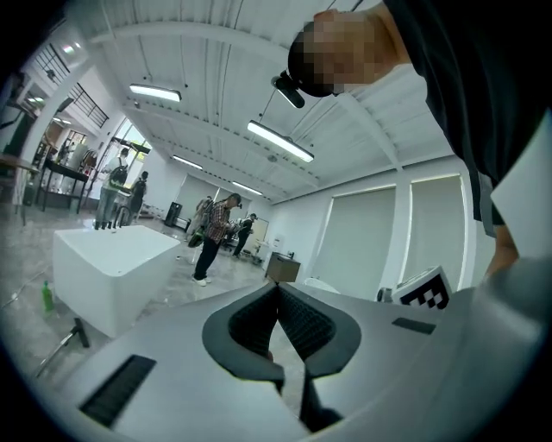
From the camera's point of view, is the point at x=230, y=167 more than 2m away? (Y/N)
Y
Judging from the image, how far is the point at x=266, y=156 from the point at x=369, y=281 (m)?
3.14
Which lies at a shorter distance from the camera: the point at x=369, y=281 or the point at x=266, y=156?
point at x=369, y=281
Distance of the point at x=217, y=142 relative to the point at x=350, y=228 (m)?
3.78
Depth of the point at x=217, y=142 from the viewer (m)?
2.95
